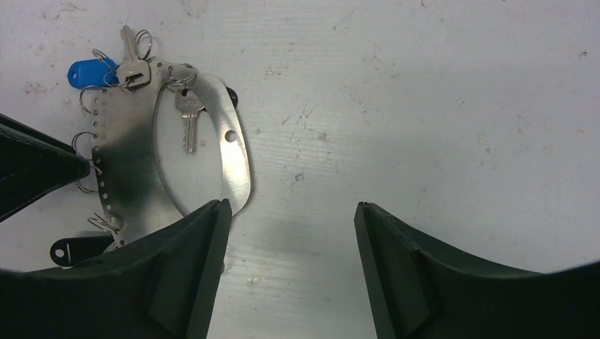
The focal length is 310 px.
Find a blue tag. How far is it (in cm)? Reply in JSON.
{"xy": [90, 73], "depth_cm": 24.0}
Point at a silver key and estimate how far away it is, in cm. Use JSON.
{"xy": [134, 68], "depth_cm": 24.2}
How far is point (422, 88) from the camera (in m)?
0.215
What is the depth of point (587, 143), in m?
0.199
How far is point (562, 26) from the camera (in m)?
0.207
